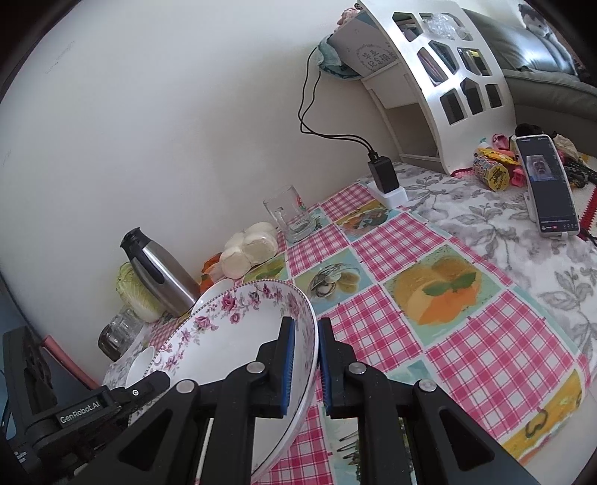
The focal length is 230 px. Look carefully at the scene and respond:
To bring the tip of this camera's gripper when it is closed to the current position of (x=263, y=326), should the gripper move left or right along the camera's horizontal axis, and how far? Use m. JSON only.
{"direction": "left", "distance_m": 0.033}

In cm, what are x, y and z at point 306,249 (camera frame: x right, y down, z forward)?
(0.8, -2.8, 46.8)

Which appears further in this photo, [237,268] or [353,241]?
[237,268]

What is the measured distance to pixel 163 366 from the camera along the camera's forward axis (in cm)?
17.0

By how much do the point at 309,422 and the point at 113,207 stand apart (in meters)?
0.859

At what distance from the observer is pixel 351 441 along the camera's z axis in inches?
6.02

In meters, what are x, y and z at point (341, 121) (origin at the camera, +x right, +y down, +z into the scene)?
(0.117, -0.428, 0.591)

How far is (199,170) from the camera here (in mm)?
601

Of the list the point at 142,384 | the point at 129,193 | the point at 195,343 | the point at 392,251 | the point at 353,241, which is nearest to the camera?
the point at 142,384

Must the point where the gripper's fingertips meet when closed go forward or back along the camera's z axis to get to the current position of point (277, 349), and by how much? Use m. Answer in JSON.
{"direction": "back", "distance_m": 0.036}

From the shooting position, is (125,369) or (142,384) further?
(125,369)

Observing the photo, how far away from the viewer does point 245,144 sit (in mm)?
592

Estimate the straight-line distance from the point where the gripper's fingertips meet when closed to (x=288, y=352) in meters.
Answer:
0.038

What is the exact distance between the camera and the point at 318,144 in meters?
0.621

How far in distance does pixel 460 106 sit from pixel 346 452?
66.8 cm

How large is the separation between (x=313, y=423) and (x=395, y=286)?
19.3cm

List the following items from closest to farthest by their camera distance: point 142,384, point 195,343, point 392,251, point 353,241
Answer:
point 142,384, point 195,343, point 392,251, point 353,241

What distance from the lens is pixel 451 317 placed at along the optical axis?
0.201 m

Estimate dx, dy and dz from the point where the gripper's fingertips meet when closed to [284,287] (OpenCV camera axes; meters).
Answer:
(-0.015, -0.019, 0.039)

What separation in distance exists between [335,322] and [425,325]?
0.385ft

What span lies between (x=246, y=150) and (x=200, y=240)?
0.326 meters

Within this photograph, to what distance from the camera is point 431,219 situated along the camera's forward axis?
336mm

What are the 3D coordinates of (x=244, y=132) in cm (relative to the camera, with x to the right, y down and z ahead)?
(-16.8, -37.9, 57.4)

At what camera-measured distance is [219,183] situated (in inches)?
24.81

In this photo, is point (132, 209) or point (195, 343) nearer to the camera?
point (195, 343)

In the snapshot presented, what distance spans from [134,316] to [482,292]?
937 mm

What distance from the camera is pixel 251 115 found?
1.809ft
